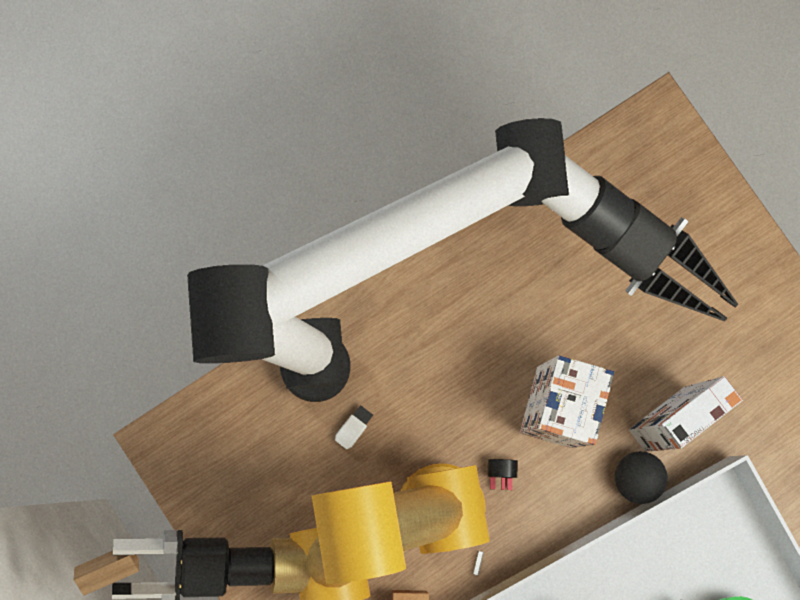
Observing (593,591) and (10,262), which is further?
(10,262)

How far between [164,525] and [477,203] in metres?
1.457

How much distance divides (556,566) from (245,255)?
44.84 inches

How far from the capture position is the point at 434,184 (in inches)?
47.08

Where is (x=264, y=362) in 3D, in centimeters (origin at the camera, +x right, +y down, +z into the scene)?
(-17.5, 8.1, 163.0)

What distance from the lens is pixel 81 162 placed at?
2.542m

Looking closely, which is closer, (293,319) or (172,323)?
(293,319)

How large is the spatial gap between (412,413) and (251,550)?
0.913 feet

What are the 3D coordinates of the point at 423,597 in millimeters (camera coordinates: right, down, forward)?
(29, 367, 1555)

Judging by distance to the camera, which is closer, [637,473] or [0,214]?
[637,473]

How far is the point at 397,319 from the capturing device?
1647 mm

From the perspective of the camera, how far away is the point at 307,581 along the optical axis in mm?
1494

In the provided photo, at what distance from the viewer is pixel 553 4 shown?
264.1 centimetres

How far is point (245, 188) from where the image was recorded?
255.2 centimetres

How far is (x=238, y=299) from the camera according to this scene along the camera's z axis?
1.034 metres

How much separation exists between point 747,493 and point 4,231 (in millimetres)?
1571

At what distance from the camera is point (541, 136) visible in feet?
4.103
